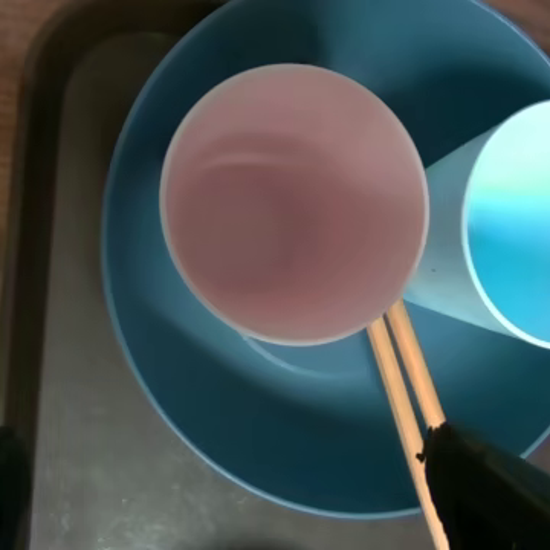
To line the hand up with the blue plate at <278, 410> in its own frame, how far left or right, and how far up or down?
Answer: Right 1.0 inches and down 2.9 inches.
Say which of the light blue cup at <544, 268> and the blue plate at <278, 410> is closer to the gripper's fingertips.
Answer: The blue plate.
